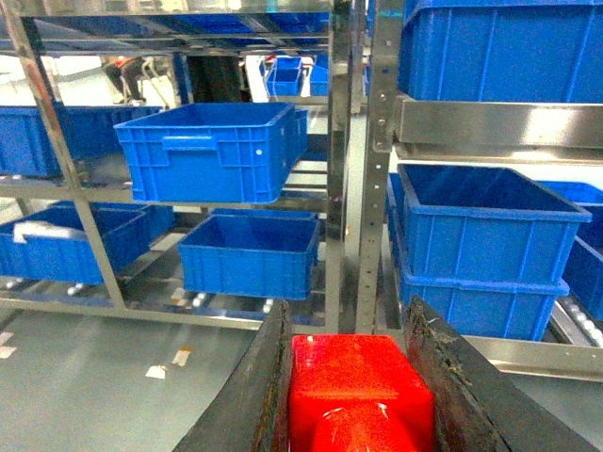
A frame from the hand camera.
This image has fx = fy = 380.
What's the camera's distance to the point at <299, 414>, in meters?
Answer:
I'd say 0.077 metres.
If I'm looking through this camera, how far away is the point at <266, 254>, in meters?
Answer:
It's about 1.146 metres away.
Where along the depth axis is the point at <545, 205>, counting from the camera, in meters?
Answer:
0.912 metres or so.
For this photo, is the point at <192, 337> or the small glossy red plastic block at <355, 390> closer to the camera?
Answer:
Going with the small glossy red plastic block at <355, 390>.
